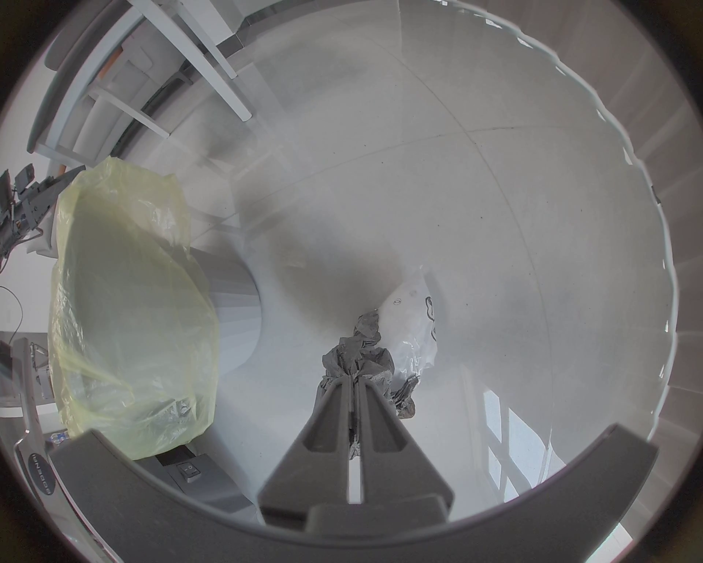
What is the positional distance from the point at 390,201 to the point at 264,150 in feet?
0.872

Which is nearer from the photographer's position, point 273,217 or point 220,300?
point 220,300

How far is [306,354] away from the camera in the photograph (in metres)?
0.251

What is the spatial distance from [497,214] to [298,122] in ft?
1.233

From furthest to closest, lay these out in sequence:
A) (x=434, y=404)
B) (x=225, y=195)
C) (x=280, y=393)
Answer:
(x=225, y=195) → (x=280, y=393) → (x=434, y=404)

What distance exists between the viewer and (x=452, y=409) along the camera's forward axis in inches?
8.10

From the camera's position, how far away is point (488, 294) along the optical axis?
0.689ft

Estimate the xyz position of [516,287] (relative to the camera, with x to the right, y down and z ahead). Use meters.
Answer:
(0.220, 0.007, 0.202)

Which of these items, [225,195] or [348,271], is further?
[225,195]

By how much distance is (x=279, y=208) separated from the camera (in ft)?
0.908

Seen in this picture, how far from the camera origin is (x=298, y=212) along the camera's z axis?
0.269 metres

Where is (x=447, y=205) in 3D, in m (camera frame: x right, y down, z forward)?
(0.130, -0.103, 0.228)

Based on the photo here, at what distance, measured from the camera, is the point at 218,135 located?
1.111 feet

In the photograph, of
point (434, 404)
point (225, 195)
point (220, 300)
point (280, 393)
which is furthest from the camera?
point (225, 195)

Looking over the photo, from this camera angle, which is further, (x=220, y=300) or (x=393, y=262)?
(x=393, y=262)

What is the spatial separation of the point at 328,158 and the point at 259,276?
8.45 inches

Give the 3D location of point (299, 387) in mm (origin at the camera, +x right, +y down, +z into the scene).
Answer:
(-75, 153, 249)

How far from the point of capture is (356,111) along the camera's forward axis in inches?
10.52

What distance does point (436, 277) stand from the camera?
0.225 meters

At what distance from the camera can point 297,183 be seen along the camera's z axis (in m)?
0.274

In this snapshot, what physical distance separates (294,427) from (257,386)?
8.7 cm

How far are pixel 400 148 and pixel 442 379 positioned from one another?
0.332m

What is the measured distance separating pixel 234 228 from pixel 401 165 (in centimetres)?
29.0
